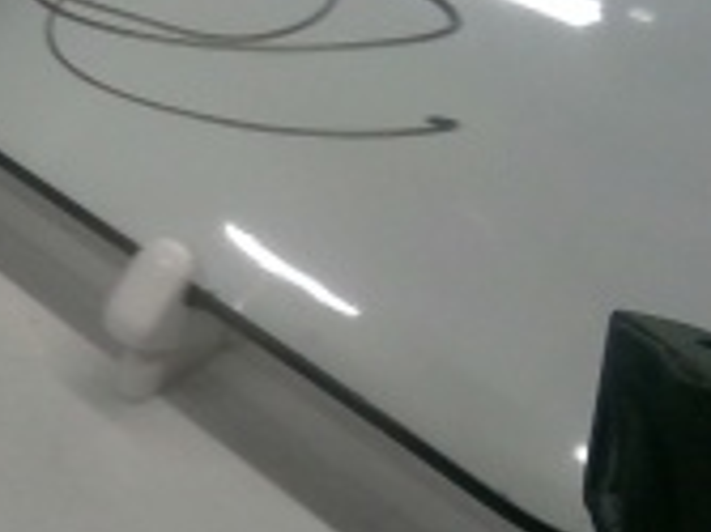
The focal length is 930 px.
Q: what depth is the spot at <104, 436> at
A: Depth: 185 millimeters.
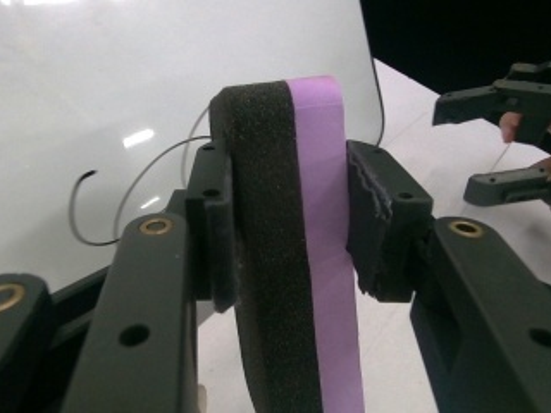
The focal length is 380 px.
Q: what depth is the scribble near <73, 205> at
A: Depth: 150 millimeters.
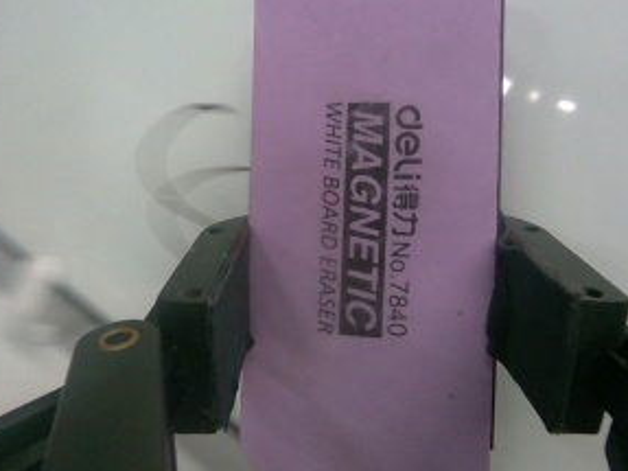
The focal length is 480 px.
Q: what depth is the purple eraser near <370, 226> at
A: Depth: 84 millimeters.
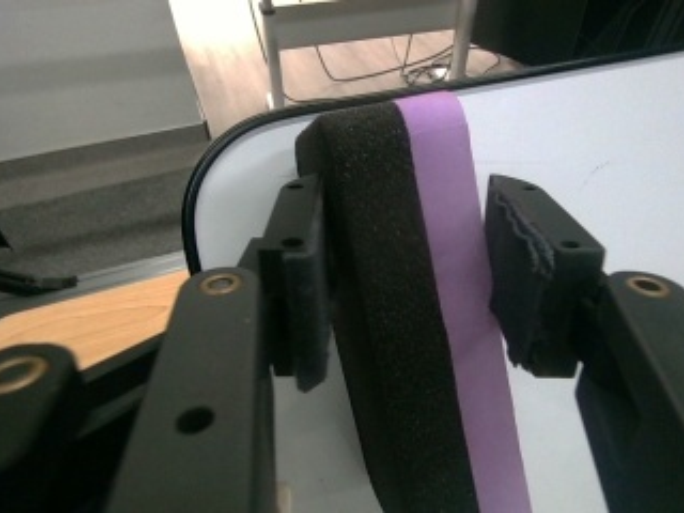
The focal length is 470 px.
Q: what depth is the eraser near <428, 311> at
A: Depth: 104 millimeters.
